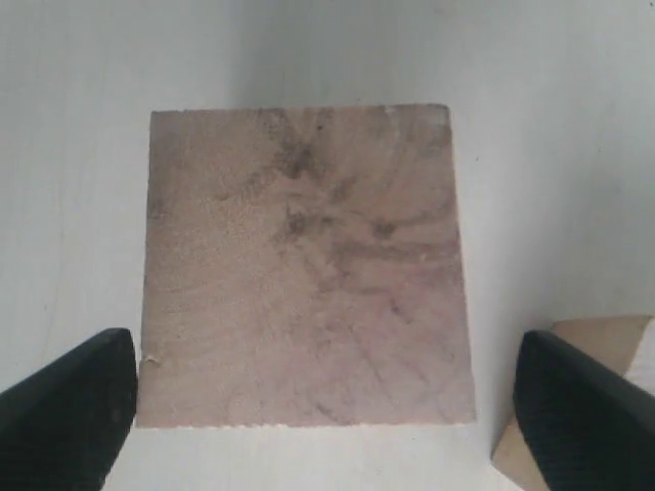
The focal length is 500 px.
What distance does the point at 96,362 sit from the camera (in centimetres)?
9.9

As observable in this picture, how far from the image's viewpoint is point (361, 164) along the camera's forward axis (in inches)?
5.02

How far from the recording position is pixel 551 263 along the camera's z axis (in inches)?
8.07

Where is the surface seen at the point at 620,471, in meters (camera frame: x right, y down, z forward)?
(0.048, 0.040, 0.082)

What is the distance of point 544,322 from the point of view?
0.200 m

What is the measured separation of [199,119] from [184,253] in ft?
0.113

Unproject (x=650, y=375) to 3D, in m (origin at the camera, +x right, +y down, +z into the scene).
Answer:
(0.088, 0.041, 0.138)

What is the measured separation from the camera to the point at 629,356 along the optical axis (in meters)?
0.140

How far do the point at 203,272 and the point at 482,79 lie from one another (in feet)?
0.514

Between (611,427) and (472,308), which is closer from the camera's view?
(611,427)

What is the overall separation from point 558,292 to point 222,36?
0.593ft

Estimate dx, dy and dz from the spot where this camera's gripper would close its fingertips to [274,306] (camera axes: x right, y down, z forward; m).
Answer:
(-0.012, -0.012, 0.002)

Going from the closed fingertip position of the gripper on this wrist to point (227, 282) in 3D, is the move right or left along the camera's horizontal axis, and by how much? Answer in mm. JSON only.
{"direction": "left", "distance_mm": 23}

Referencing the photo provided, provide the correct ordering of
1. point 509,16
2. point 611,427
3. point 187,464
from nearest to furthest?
point 611,427
point 187,464
point 509,16

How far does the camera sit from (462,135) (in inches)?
8.53

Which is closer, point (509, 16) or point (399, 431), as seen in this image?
point (399, 431)

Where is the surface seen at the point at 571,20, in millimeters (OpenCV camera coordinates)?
(107, -89, 223)

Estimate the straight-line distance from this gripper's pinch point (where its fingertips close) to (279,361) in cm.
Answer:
1.1

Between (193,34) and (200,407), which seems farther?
(193,34)

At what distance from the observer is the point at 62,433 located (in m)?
0.088

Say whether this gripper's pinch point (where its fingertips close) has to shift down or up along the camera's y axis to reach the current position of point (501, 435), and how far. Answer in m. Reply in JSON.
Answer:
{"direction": "down", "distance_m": 0.047}

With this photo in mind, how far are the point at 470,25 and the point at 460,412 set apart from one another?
0.567ft

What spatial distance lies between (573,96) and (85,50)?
216mm

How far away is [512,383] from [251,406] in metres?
0.119

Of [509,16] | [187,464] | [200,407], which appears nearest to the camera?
[200,407]

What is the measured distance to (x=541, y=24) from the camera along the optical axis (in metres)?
0.223

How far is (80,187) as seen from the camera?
0.218 meters
